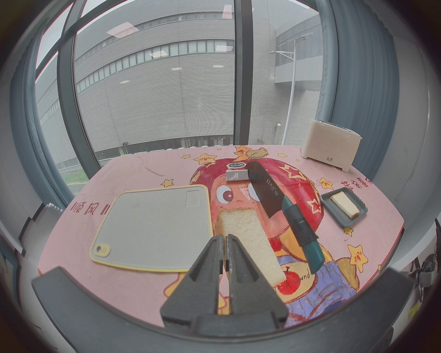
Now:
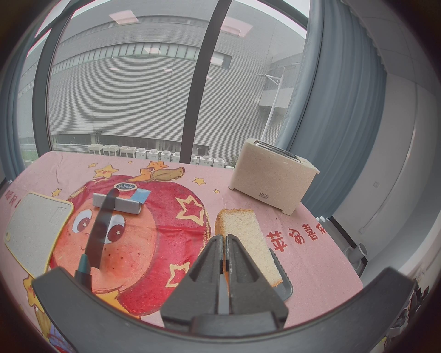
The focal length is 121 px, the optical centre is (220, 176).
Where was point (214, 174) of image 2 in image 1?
[286, 149]
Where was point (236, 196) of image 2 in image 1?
[311, 162]
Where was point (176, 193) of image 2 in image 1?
[276, 164]
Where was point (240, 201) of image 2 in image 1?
[315, 165]
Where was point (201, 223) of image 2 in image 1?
[305, 179]
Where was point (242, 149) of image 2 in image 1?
[312, 126]
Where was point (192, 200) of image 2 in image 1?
[289, 167]
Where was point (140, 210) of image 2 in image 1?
hidden
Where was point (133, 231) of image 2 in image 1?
hidden
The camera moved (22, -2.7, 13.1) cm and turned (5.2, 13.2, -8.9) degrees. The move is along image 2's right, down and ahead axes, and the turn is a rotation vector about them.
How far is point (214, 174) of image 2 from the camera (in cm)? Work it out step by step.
Same point in image 1: (286, 149)
Lens distortion: too large to triangulate
Depth by eye ~ 45.3 cm
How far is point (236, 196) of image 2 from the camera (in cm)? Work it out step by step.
Same point in image 1: (311, 162)
Lens distortion: too large to triangulate
Depth by eye ~ 36.7 cm
